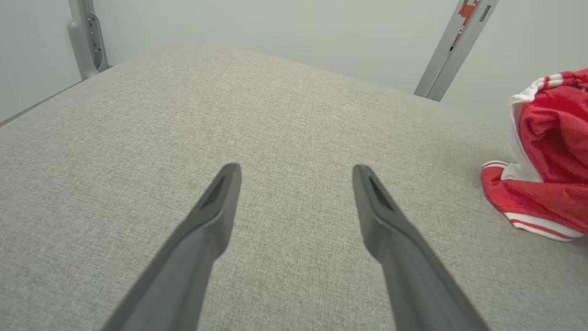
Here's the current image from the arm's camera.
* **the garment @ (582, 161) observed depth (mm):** 213
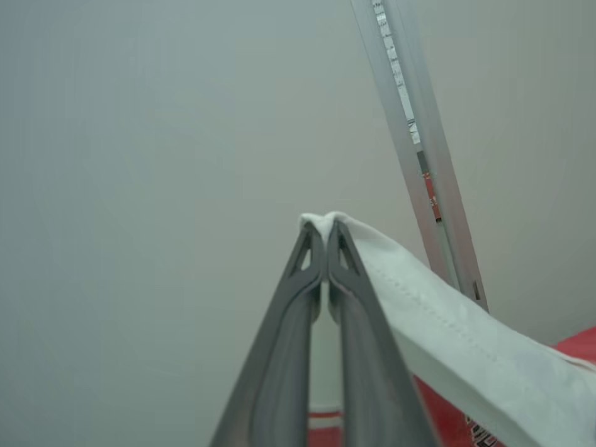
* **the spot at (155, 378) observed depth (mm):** 576
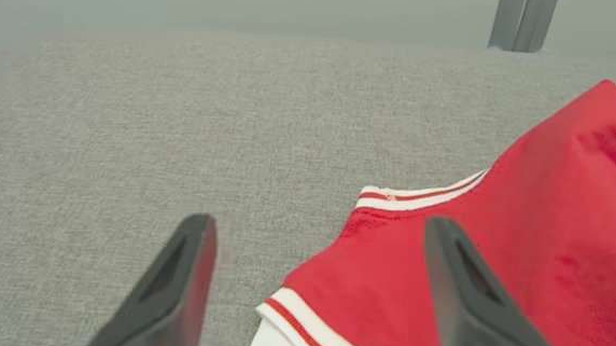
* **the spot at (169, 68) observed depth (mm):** 396
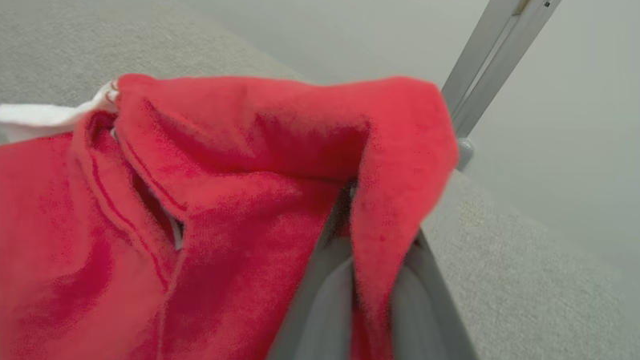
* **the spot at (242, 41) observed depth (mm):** 405
